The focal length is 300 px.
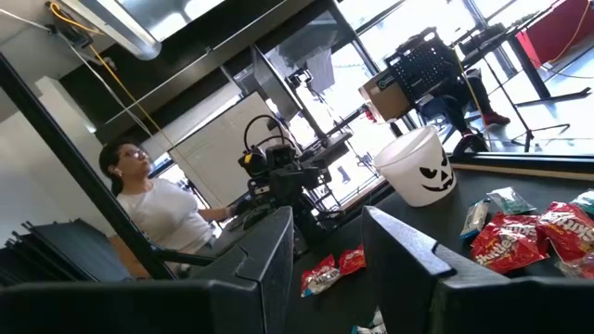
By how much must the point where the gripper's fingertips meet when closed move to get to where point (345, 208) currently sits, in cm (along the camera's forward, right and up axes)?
(74.6, 11.0, -9.9)

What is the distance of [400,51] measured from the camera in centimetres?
241.4

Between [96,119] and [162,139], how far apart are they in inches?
29.98

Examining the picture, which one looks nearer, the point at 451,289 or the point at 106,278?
the point at 451,289

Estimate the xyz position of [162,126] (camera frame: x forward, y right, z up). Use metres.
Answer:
(3.575, -1.678, 0.480)

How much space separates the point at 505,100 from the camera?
3231mm

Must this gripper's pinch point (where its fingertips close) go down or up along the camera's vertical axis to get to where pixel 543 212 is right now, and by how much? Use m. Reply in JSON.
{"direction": "down", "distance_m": 0.041}

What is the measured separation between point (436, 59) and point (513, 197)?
91.36 inches

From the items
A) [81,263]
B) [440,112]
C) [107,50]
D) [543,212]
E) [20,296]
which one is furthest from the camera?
[107,50]

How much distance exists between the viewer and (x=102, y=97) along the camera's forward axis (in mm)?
3428

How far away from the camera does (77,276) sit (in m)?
2.90

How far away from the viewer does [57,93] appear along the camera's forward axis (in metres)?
3.25

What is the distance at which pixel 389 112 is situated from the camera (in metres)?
2.54

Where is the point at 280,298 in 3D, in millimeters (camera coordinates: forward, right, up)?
(80, -6, -35)

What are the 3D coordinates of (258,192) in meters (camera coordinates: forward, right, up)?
(0.599, -0.089, -0.051)

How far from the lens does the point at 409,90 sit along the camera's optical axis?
7.977 feet

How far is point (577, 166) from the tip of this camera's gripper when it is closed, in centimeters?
47.1

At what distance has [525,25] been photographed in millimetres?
2747

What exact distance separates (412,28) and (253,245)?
433.6 cm

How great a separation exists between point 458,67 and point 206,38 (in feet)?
8.93

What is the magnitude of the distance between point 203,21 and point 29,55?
171.1 cm

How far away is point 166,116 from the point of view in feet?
11.75

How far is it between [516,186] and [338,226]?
0.41 meters

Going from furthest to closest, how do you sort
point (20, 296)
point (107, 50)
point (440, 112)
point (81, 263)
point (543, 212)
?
1. point (107, 50)
2. point (81, 263)
3. point (440, 112)
4. point (543, 212)
5. point (20, 296)

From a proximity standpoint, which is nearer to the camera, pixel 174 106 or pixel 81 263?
pixel 81 263

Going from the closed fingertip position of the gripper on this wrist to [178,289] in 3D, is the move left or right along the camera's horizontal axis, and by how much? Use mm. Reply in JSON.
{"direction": "left", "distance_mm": 25}

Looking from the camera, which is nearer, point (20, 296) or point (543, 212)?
point (20, 296)
